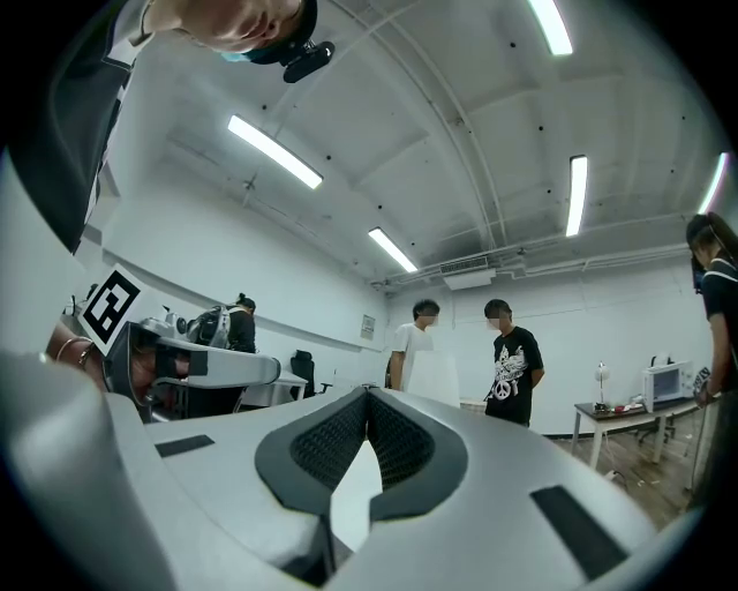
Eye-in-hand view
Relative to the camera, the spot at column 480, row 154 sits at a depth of 1446 millimetres.
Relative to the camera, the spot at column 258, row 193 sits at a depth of 2197 millimetres.
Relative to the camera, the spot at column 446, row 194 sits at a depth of 2155 millimetres.
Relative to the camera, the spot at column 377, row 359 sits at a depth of 4139 millimetres.
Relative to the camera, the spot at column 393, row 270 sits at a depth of 3943 millimetres.
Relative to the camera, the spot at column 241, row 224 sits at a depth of 2242 millimetres.
